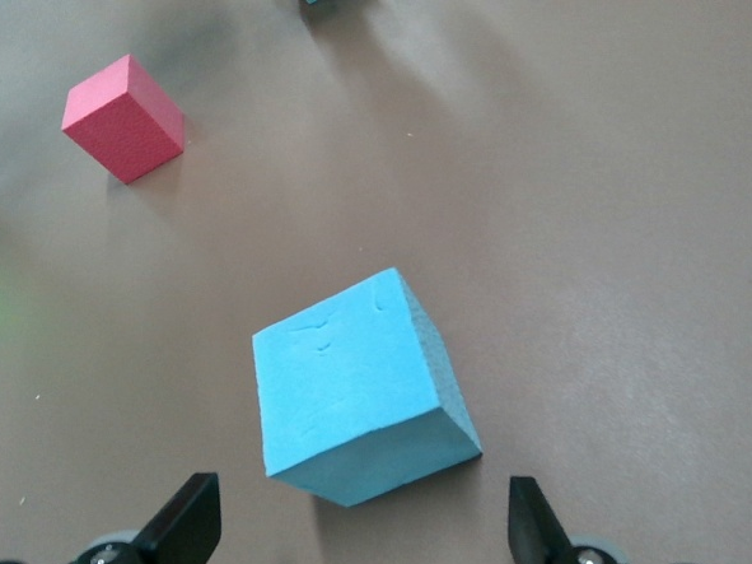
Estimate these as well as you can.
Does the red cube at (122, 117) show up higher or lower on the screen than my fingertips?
In the photo, the red cube at (122, 117) appears higher than the fingertips.
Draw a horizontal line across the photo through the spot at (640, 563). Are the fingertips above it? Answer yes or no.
Yes.
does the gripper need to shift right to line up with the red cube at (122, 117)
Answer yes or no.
No.
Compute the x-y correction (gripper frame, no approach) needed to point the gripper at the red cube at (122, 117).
Move the gripper 19.6 cm left and 17.7 cm up.
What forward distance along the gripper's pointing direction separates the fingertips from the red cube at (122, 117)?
The red cube at (122, 117) is 22.5 cm ahead.
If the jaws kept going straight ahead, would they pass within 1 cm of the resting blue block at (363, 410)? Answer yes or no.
No.
